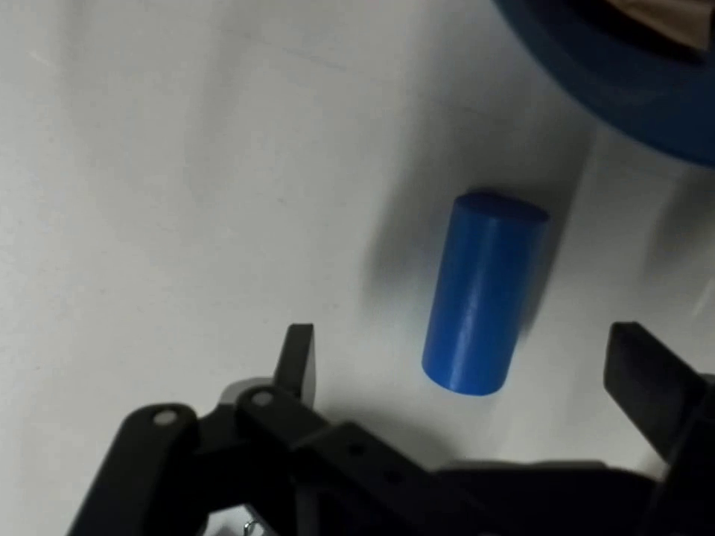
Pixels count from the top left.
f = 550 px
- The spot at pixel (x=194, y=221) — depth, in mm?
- About 168 mm
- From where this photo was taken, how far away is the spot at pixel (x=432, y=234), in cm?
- About 17.8 cm
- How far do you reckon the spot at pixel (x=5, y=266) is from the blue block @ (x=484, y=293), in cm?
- About 14.5 cm
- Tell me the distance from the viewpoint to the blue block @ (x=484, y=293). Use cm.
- About 16.1 cm
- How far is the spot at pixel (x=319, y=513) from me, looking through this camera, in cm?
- About 9.8 cm
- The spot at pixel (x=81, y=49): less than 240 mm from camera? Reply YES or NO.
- YES
